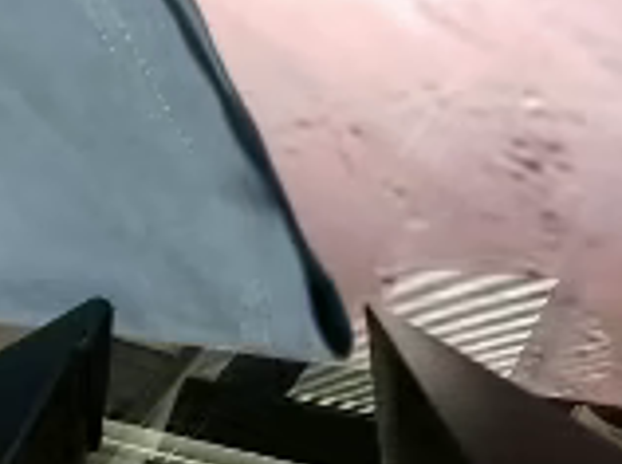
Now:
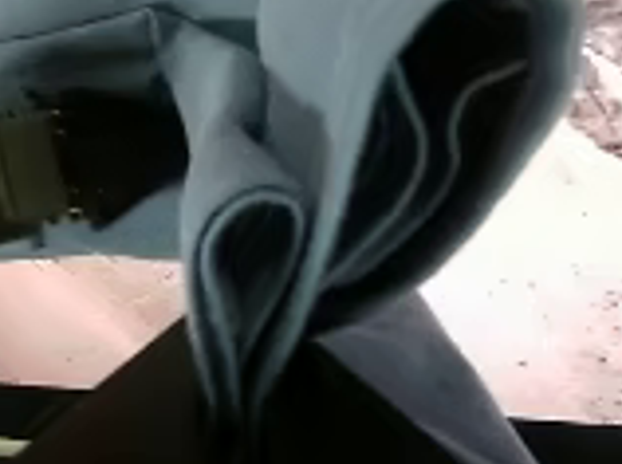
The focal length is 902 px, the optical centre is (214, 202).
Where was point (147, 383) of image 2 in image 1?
on the gripper
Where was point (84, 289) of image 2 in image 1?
out of view
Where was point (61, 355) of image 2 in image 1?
out of view
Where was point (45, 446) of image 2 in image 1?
on the gripper
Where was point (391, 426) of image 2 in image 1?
on the gripper
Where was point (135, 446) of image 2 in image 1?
on the gripper
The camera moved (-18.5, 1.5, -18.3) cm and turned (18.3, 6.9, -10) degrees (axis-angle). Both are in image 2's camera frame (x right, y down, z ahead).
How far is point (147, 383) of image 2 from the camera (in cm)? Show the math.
In image 1: it moves with the camera, so can't triangulate
Estimated depth ≈ 12.4 cm
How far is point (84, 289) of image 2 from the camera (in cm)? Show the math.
In image 1: out of view, so can't triangulate
Estimated depth ≈ 51.2 cm
